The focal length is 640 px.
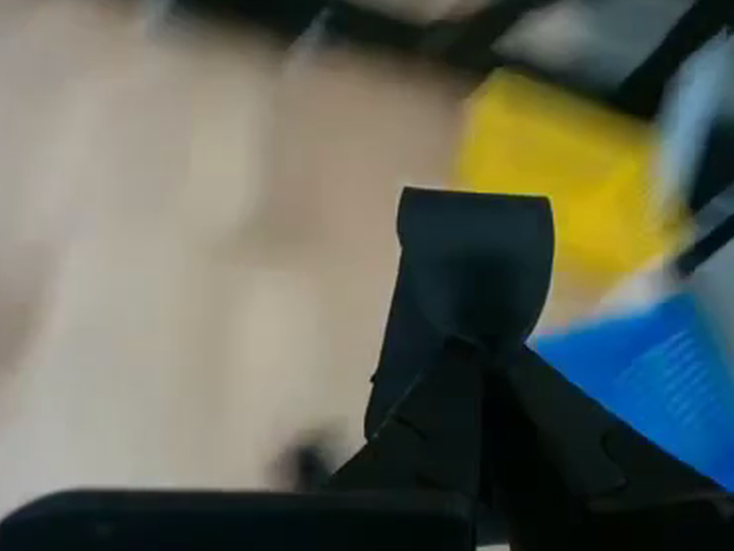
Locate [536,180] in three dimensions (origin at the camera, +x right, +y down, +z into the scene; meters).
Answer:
(0.129, -0.073, 0.476)

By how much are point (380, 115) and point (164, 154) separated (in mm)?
171

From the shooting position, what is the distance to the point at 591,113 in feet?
1.84

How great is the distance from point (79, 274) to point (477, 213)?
1.046 ft

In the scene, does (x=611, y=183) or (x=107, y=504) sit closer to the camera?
(x=107, y=504)

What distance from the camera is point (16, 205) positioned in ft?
1.25

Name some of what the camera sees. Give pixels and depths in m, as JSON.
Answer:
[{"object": "small black clip", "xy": [309, 465], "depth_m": 0.351}]

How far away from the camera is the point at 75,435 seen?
32.4cm

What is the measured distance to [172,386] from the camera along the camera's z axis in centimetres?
35.5

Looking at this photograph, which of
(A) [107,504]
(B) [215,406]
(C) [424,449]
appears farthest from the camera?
(B) [215,406]

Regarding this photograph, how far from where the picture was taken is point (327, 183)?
0.45 meters

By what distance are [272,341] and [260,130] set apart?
0.534ft

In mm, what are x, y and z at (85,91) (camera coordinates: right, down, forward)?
(-185, -122, 432)

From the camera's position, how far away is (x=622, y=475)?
0.200ft

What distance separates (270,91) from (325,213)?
11.4 cm

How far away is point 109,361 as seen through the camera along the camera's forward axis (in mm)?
352

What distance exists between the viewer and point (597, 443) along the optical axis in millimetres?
68

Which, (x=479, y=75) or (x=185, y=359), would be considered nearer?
(x=185, y=359)
